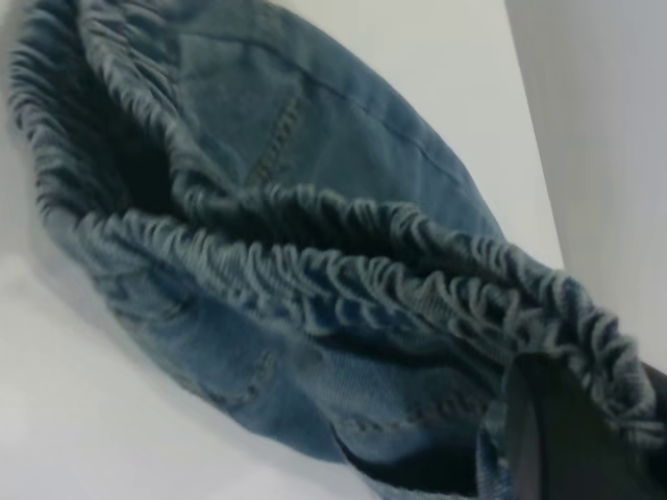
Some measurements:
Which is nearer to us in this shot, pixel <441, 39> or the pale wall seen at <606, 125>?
pixel <441, 39>
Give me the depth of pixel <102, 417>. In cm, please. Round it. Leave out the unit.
28
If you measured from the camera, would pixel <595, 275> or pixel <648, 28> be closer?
pixel <648, 28>
